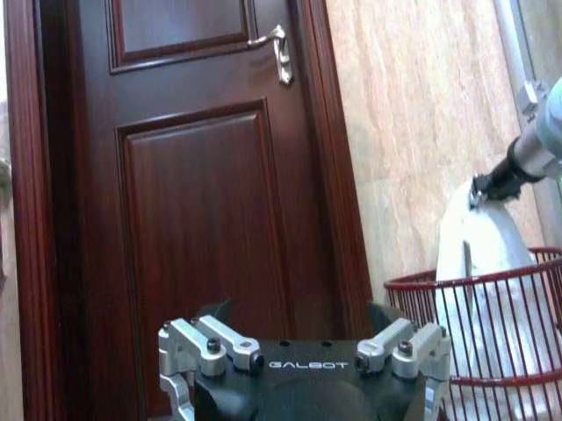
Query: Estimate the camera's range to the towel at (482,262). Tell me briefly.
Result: Close to 55.5 cm.
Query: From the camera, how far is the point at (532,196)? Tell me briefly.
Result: Maybe 75.4 cm.
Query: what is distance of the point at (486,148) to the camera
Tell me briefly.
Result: It's about 76.9 cm away.
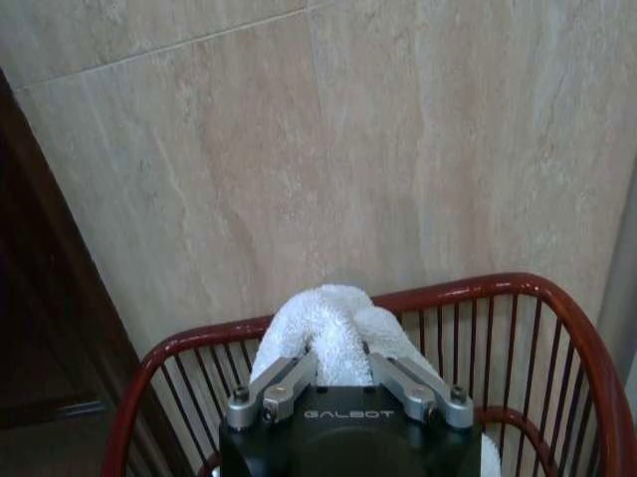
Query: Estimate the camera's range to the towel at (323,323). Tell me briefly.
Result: Close to 16.4 cm.
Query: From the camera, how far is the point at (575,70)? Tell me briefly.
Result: Maybe 23.8 cm.
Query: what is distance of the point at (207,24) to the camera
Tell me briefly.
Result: It's about 23.0 cm away.
